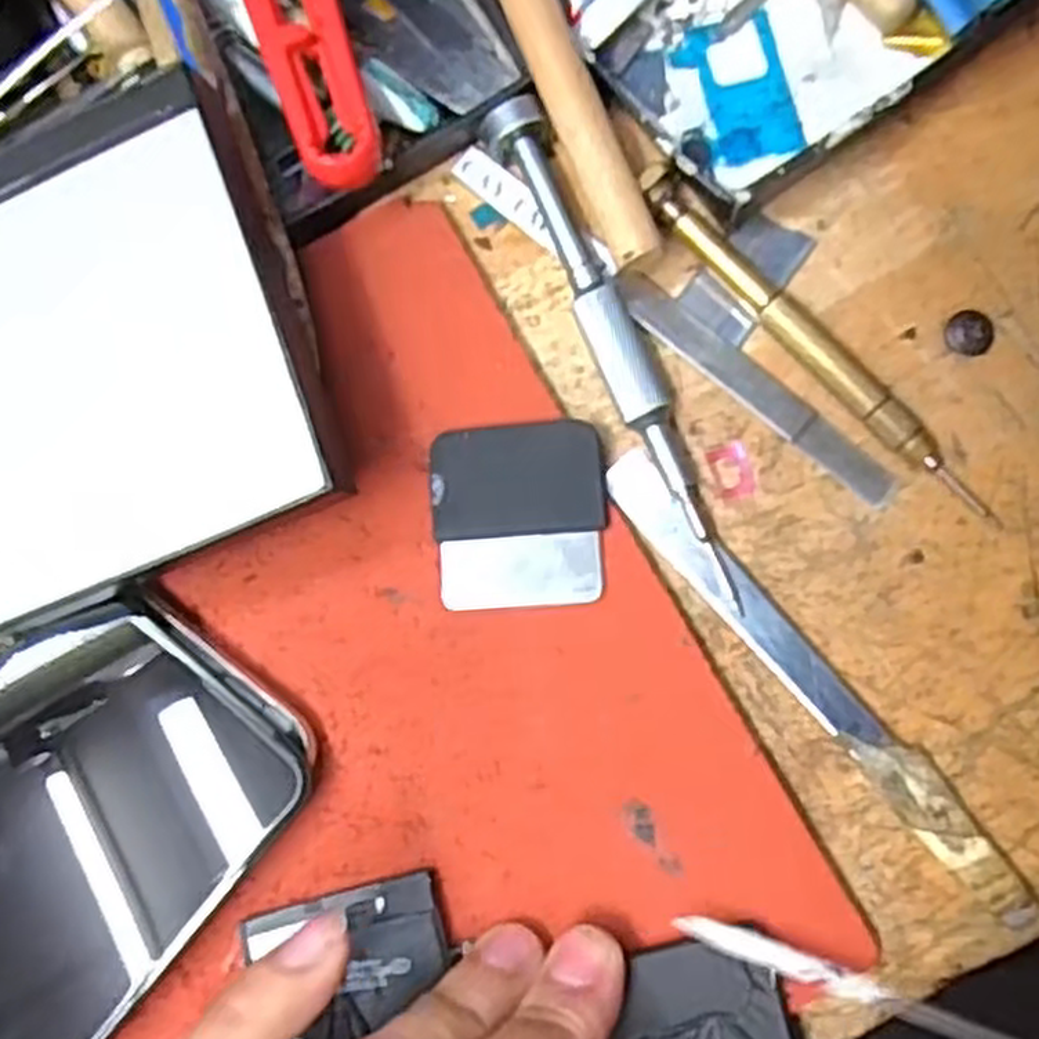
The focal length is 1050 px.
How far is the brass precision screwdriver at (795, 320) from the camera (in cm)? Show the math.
Opposite edges: (642, 174), (986, 518)
Real size across the line of sight: about 11.0 cm
Size in the image = sqrt((986 - 642)^2 + (518 - 174)^2) = 486 px
Distance from the camera = focal length * real size / size in the image = 1050 * 11.0 / 486 = 23.8 cm
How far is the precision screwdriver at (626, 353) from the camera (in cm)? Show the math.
Opposite edges: (505, 101), (741, 615)
Real size across the line of sight: about 13.0 cm
Size in the image = sqrt((741 - 505)^2 + (615 - 101)^2) = 566 px
Distance from the camera = focal length * real size / size in the image = 1050 * 13.0 / 566 = 24.1 cm
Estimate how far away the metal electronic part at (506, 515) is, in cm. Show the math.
Opposite edges: (517, 423), (518, 608)
Real size across the line of sight: about 4.2 cm
Size in the image = sqrt((518 - 517)^2 + (608 - 423)^2) = 185 px
Distance from the camera = focal length * real size / size in the image = 1050 * 4.2 / 185 = 23.8 cm
